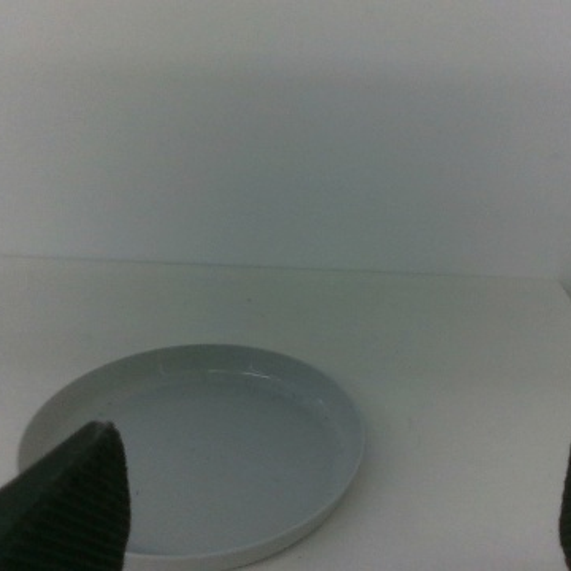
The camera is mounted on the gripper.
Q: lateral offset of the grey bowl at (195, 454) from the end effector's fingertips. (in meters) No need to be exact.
Left 0.07 m

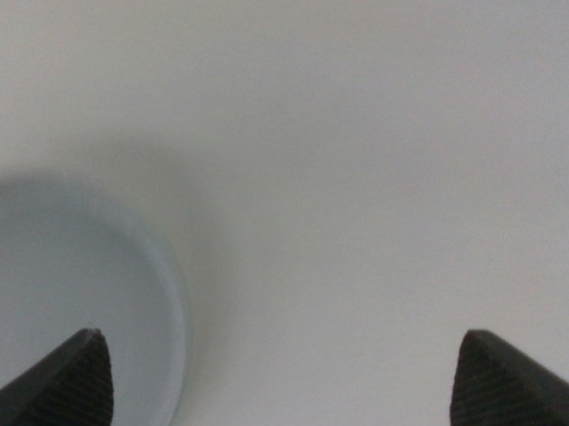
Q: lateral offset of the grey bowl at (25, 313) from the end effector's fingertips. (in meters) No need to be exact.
Left 0.14 m

